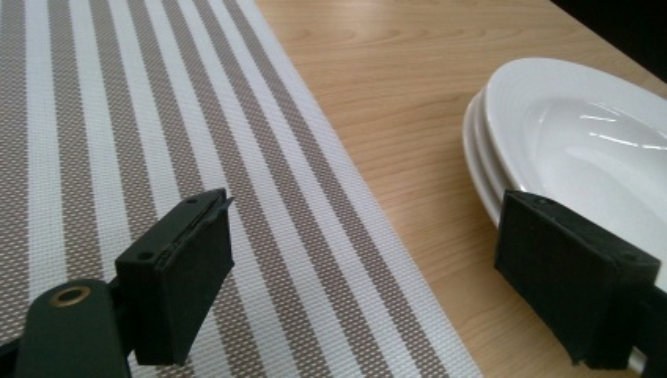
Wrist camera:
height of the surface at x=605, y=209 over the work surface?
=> Its height is 0.6 inches.
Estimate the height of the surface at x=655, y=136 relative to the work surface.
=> It's 1.6 inches up.
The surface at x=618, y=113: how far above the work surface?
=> Its height is 1.8 inches.
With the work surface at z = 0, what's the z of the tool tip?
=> The drop is 2.0 inches.
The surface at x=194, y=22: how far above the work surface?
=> Its height is 0.0 inches.
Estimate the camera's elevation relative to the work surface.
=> The camera is at 5.5 inches.
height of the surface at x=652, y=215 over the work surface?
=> It's 0.7 inches up.
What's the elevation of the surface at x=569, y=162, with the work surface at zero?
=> Its height is 0.7 inches.
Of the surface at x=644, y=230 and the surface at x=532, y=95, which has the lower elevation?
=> The surface at x=644, y=230 is lower.
